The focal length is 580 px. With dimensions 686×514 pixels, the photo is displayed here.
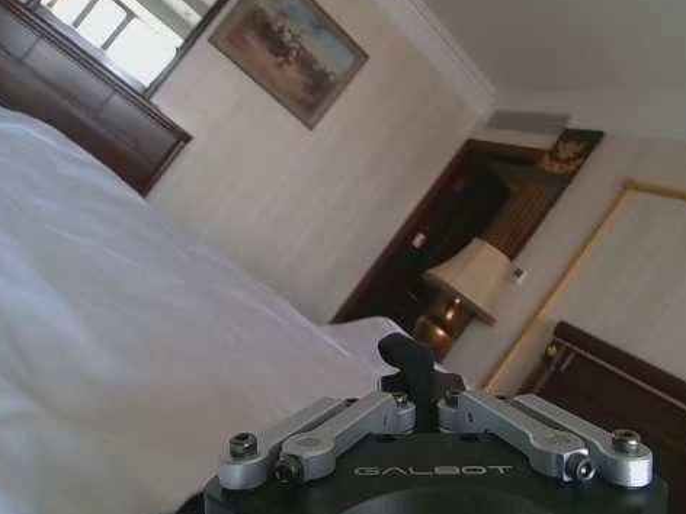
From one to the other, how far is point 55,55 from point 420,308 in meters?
2.628

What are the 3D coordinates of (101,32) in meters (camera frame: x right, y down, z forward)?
(-1.238, -1.156, 3.031)

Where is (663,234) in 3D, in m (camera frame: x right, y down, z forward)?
(1.411, -0.099, 2.419)

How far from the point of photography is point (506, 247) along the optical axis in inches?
122.56

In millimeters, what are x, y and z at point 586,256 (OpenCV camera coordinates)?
(1167, -3, 2666)

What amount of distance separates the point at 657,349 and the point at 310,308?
227.5 cm

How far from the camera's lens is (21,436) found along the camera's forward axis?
0.917 ft

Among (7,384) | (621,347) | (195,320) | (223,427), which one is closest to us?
(7,384)

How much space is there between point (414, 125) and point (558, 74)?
97.8cm

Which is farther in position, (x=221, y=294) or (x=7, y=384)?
(x=221, y=294)

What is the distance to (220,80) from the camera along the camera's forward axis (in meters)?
3.333

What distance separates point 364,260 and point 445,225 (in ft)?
2.053

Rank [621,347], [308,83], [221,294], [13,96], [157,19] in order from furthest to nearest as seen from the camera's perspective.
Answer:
[308,83]
[157,19]
[13,96]
[621,347]
[221,294]

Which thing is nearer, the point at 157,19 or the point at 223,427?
the point at 223,427

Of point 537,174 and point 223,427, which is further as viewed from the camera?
point 537,174

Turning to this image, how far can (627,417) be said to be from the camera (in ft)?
6.726

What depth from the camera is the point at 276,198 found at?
3.637 metres

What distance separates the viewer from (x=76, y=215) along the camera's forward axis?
0.798 metres

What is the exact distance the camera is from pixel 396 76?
12.235 feet

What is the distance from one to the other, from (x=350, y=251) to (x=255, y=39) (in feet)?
4.808

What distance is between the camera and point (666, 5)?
235.3 centimetres

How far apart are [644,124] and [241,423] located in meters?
3.023

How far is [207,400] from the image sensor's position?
467 millimetres
